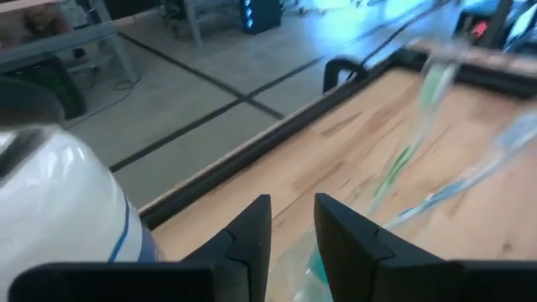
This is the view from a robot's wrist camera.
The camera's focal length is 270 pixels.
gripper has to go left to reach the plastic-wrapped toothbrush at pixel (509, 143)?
No.

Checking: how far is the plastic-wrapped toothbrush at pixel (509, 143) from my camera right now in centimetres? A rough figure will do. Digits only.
19

